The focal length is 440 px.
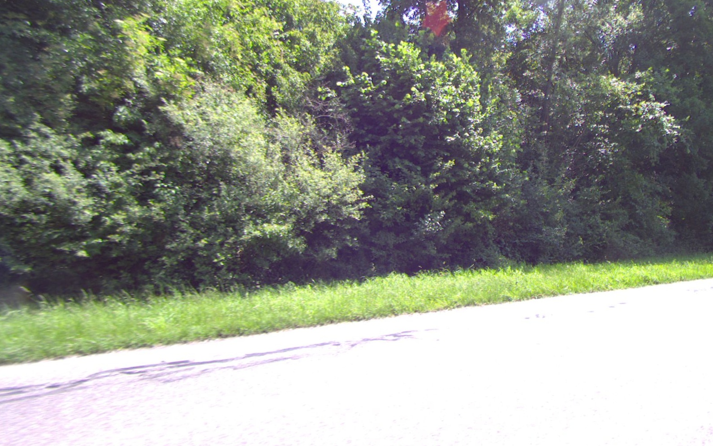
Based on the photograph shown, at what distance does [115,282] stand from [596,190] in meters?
15.8

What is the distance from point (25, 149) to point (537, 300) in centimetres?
883

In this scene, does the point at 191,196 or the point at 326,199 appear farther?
the point at 326,199

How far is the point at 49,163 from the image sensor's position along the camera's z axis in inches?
272

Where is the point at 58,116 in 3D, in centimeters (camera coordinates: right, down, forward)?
(-504, -174, 769)

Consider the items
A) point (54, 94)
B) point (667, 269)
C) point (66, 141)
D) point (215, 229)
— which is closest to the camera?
point (66, 141)

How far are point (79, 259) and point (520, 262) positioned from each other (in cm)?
1012

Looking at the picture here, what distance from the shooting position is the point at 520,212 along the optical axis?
517 inches

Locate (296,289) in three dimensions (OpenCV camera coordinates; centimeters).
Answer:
(-114, 121, 851)

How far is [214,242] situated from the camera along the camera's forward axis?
8.11 meters

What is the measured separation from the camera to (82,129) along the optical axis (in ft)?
26.9

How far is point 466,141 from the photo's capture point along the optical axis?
1112 cm

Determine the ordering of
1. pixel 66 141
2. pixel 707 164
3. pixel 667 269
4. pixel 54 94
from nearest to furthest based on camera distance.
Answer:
pixel 66 141 < pixel 54 94 < pixel 667 269 < pixel 707 164

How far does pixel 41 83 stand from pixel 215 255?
4.25m

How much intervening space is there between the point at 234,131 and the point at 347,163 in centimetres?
296

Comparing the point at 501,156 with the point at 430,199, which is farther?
the point at 501,156

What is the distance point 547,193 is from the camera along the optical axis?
45.1 feet

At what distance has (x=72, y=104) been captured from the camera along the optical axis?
8.37m

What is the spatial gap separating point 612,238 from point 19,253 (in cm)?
1626

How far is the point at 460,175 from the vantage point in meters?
11.2

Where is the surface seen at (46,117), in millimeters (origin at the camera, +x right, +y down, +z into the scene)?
(-5242, -1724, 7685)

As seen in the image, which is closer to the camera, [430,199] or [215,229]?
[215,229]

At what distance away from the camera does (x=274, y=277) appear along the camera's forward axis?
918 cm
